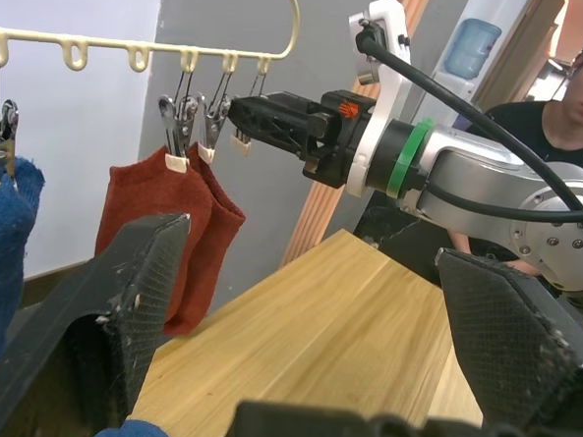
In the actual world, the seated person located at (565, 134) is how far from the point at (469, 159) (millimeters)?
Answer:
~859 mm
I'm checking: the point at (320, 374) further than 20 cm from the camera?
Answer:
Yep
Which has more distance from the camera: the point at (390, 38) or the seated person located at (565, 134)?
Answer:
The seated person located at (565, 134)
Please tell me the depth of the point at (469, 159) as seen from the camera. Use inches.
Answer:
~9 in
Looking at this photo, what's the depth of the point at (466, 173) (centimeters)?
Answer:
~23 cm
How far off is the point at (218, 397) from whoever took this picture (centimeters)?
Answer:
~39 cm
